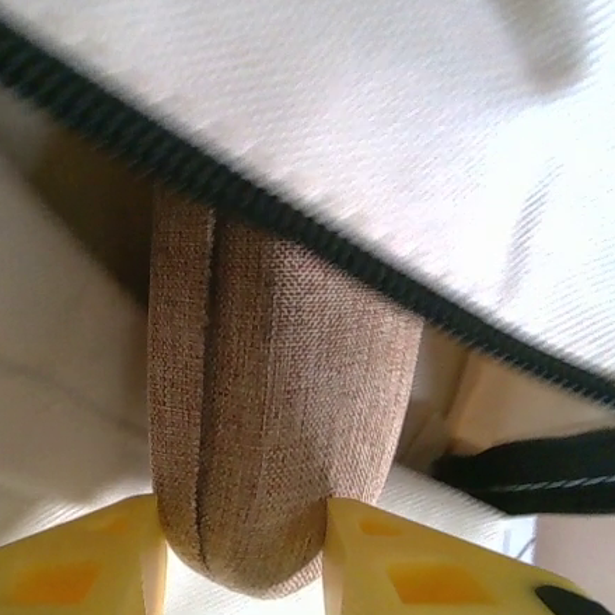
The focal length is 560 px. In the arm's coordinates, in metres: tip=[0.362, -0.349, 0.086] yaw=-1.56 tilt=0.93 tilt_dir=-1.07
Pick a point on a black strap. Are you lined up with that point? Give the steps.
Black strap: at (562, 477)
Where the gripper would land if it went straight down: (245, 524)
Error right in the picture ≈ 0.058 m
Error up in the picture ≈ 0.001 m
Picture right, in the arm's axes = (cos(yaw), sin(yaw)) = (cos(-1.56), sin(-1.56)) = (0.011, -1.000)
Picture up, in the arm's axes = (-sin(yaw), cos(yaw)) = (1.000, 0.011)
Move = error right · picture right + error up · picture up = 0.058 · (0.011, -1.000) + 0.001 · (1.000, 0.011) = (0.002, -0.058) m
Target = tip + move = (0.362, -0.349) + (0.002, -0.058) = (0.364, -0.407) m
Length of the move = √(0.002² + (-0.058)²) = 0.058 m
Lined up (within 0.02 m)? 0.058 ≥ 0.02, so no
